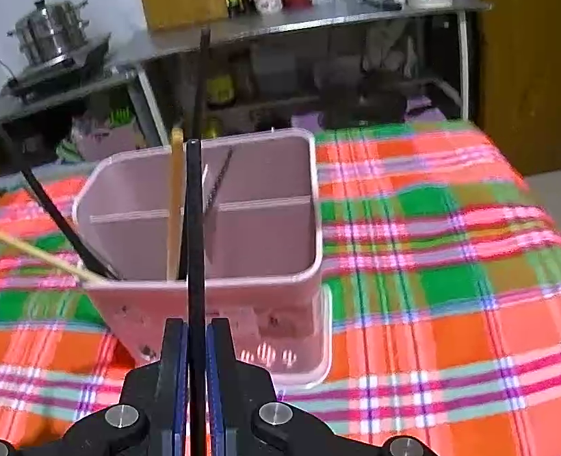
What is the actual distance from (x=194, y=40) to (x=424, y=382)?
3.816 feet

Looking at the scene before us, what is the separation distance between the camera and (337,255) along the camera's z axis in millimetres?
360

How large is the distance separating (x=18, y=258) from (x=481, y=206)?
51.1 cm

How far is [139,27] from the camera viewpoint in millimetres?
1442

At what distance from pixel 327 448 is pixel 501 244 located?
0.33 metres

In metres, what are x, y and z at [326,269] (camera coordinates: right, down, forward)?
(0.039, 0.034, 0.351)

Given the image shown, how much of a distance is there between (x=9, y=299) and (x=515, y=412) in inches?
18.21

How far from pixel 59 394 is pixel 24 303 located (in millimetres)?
129

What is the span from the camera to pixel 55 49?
1.16m

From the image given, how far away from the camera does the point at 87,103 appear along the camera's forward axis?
4.056ft

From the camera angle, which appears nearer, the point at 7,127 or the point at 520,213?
the point at 520,213

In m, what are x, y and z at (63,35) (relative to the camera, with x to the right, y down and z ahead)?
(-0.688, -0.647, 1.150)

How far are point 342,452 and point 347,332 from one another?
239 mm

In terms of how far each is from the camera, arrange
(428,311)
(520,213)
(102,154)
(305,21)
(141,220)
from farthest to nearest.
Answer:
(102,154) > (305,21) > (520,213) > (428,311) > (141,220)

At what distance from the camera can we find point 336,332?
30.4 cm

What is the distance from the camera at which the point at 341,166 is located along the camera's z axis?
1.625 feet

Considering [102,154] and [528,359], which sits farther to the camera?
[102,154]

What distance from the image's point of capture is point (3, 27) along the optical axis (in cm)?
133.5

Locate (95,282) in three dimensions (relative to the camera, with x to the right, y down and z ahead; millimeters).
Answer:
(-106, 32, 226)

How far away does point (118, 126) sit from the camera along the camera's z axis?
1.22 m

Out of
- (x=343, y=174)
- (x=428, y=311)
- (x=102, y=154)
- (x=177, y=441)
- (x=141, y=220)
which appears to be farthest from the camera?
(x=102, y=154)

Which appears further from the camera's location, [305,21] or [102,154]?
[102,154]

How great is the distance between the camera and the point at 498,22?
1156 mm
